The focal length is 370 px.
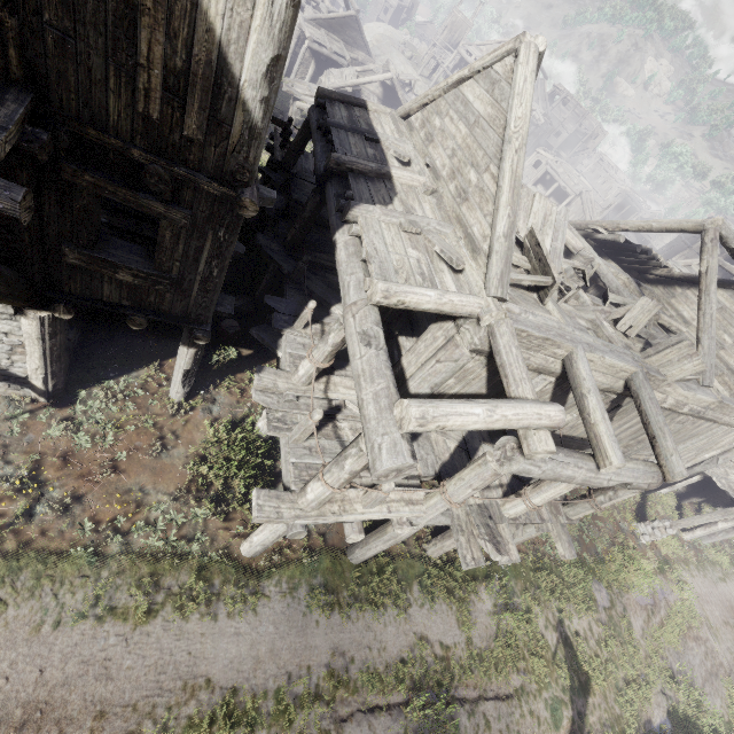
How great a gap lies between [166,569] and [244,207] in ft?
20.7

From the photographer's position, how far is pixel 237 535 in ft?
24.8

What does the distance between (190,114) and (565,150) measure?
7600 centimetres

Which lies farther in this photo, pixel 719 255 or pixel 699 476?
pixel 719 255

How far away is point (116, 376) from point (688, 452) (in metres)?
18.8

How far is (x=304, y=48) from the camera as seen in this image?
107 feet

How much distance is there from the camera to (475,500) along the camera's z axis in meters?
7.75

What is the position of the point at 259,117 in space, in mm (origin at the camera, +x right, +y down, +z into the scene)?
(-1212, -2820, 4148)

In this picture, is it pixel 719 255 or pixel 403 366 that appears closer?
pixel 403 366

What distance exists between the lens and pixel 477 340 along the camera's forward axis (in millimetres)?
6695

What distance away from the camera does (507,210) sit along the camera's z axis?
6762mm

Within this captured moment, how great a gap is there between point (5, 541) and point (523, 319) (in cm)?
954

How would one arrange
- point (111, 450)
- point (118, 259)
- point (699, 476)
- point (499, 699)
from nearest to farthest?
point (118, 259)
point (111, 450)
point (499, 699)
point (699, 476)

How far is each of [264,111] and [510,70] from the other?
608cm

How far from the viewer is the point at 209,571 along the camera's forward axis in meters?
6.87

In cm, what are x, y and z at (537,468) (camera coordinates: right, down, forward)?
(274, 163, 589)

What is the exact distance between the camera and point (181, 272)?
5.68m

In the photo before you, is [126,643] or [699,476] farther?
[699,476]

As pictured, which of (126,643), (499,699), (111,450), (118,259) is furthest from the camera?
(499,699)

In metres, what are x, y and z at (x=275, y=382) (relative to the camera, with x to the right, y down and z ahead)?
(-1.77, 0.30, 7.11)

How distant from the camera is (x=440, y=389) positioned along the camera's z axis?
7738 mm

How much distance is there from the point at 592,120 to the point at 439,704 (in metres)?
76.6

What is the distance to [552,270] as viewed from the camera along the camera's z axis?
790 cm
